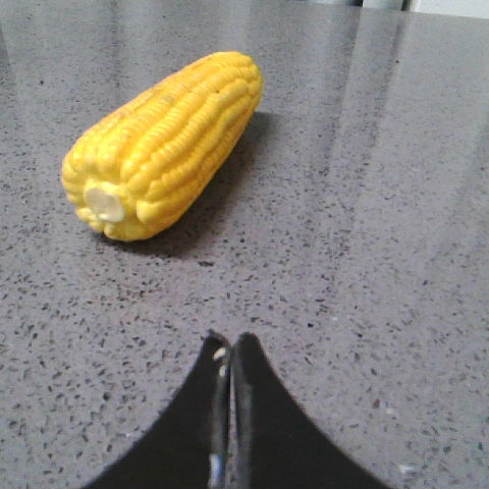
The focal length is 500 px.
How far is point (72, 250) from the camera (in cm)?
20.6
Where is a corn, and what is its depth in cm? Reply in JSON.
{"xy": [137, 170], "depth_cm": 18.4}
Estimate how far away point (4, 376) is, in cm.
15.6
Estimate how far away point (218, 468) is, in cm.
6.9
